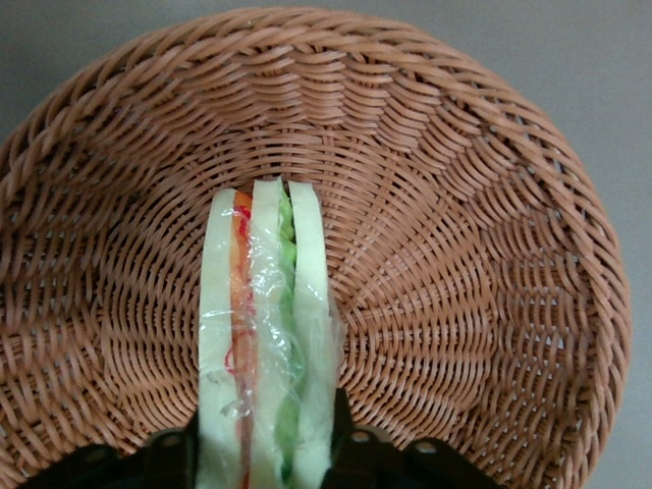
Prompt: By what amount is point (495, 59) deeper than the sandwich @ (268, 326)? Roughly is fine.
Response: Roughly 0.06 m.

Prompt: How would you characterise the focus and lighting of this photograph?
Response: The photograph is slightly soft and grainy, with dim, fairly even lighting.

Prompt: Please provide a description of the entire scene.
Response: A round, reddish-brown woven basket fills most of the view and rests on a plain grey surface. A sandwich in clear plastic wrap, with pale bread and layers of orange-red and green, is positioned over the basket. Black gripper parts are visible on either side of it at the bottom edge.

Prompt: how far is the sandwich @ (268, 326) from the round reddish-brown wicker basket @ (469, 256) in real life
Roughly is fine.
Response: Somewhere around 0.12 m.

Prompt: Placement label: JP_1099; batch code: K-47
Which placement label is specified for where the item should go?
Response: The specified placement label is JP_1099.

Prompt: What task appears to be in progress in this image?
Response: A gripper appears to be picking up or placing a wrapped sandwich at a basket.

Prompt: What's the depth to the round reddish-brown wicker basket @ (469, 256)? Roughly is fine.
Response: The round reddish-brown wicker basket @ (469, 256) sits about 0.20 m away.

